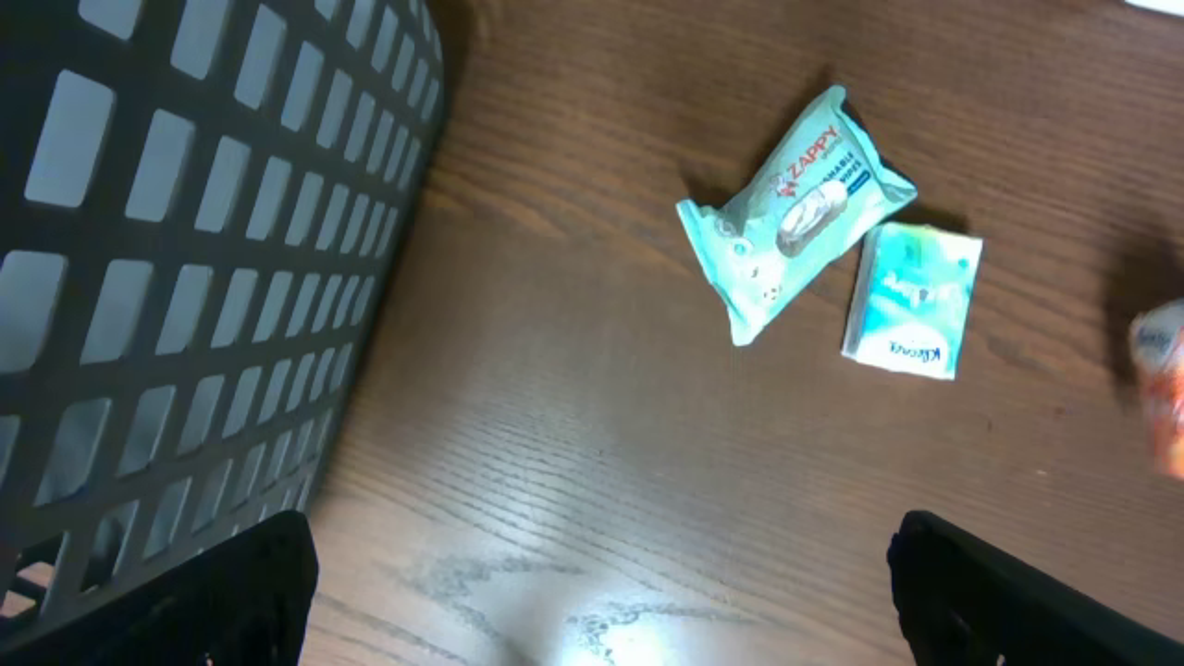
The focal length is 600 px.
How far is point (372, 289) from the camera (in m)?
0.314
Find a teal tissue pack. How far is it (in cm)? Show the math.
Location: (918, 265)
Edge pixels: (896, 371), (927, 227)
Apparent size = sqrt((927 - 896)**2 + (371 - 227)**2) = 147 px
Real size ~ 7.5 cm
Distance from the camera = focal length * real size / apparent size = 600 * 7.5 / 147 = 30.6 cm
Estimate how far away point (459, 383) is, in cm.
35.3
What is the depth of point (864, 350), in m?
0.307
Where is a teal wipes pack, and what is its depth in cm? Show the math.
Location: (824, 191)
Edge pixels: (707, 278), (876, 150)
Apparent size = sqrt((876 - 707)**2 + (278 - 150)**2) = 212 px
Real size ~ 10.4 cm
Distance from the camera = focal length * real size / apparent size = 600 * 10.4 / 212 = 29.4 cm
